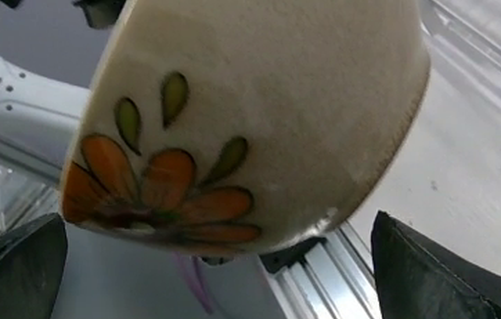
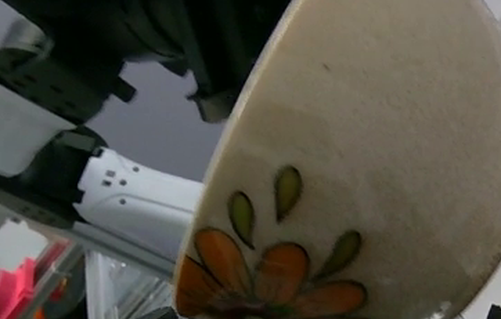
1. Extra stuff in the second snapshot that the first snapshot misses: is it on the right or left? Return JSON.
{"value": "left"}
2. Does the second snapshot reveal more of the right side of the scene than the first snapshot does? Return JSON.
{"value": "no"}
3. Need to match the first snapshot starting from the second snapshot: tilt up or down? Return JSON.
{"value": "down"}
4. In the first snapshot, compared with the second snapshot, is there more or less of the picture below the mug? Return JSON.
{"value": "more"}
